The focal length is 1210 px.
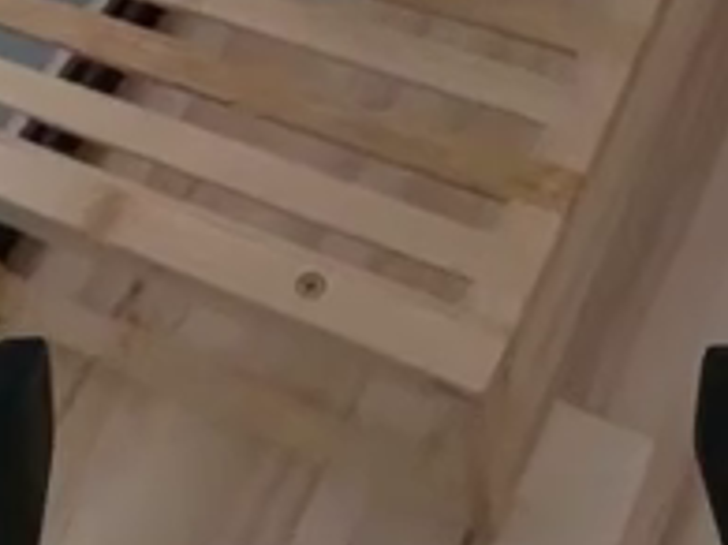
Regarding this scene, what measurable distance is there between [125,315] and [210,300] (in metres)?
0.190

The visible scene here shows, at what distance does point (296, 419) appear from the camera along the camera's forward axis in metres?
0.497

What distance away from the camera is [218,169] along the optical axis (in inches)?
14.07

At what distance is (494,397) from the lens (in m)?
0.341

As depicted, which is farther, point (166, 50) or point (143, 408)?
point (143, 408)

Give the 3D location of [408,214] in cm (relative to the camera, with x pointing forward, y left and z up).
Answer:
(34.6, -1.2, 1.7)

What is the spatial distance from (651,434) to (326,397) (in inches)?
5.10

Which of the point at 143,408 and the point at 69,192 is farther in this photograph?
the point at 143,408

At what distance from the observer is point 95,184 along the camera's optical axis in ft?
1.182

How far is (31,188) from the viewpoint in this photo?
36.4 cm

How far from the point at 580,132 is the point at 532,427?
173 mm

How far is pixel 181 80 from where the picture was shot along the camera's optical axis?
1.220 ft

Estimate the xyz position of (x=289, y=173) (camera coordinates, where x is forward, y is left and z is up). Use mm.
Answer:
(356, 23, 29)

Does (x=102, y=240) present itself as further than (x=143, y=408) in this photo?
No

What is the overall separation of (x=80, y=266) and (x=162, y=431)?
0.298 feet

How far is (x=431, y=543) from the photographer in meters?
0.474

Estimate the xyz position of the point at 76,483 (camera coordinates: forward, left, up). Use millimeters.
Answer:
(501, 120, -87)

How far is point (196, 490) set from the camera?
493 mm

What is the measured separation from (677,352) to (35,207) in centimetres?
26.8

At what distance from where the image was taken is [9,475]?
0.295 feet

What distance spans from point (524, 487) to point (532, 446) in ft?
0.055
